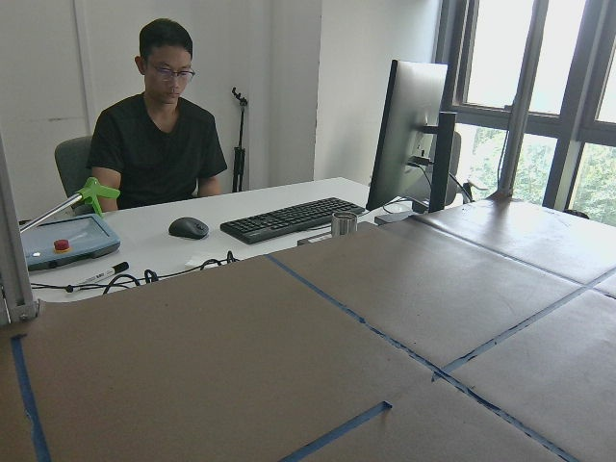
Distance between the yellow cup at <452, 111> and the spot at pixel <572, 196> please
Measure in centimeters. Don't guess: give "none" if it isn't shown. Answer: none
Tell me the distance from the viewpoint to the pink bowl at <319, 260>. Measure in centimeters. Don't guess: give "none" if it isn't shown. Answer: none
Is the spot at pixel <544, 281> less than 50 cm out from the lens? Answer: No
